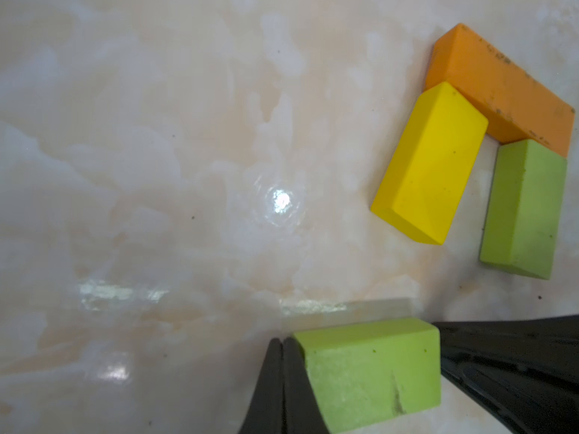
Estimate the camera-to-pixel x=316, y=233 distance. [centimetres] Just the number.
10.5

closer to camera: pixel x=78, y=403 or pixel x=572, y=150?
pixel x=78, y=403

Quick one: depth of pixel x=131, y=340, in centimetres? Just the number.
8.4

